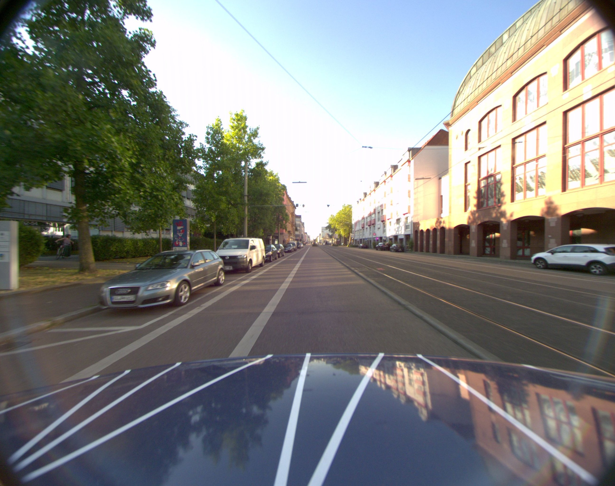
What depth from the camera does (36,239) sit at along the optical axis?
34.3 feet

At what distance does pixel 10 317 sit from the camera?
499 centimetres

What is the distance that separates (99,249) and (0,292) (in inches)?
340

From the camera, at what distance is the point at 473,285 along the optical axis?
9.75 metres

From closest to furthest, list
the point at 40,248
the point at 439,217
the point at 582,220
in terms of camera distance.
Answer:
the point at 40,248
the point at 582,220
the point at 439,217

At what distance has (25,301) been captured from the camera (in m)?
6.03

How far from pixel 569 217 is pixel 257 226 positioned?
1317 inches

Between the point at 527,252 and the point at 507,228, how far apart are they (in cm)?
374

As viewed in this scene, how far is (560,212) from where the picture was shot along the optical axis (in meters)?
14.6

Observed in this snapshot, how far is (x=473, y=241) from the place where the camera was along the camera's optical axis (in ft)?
74.3

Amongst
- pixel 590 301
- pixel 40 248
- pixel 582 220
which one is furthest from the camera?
pixel 582 220

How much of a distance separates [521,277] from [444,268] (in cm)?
486

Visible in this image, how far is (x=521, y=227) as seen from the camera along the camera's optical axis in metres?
20.6

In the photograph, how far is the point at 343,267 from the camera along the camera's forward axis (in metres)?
16.3

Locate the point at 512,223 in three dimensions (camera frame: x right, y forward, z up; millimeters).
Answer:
(17221, 18231, 1860)

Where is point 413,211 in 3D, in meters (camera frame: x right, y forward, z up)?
(17.69, 36.53, 5.72)

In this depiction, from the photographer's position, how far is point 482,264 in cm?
2099

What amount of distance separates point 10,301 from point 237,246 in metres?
8.25

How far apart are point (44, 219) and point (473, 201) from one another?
132 feet

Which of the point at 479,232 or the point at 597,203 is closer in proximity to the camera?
the point at 597,203

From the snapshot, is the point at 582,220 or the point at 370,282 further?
the point at 582,220

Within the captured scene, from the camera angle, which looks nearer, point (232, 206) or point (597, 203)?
point (597, 203)

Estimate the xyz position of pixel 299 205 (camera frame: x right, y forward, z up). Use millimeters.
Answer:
(-1052, 24273, 4513)
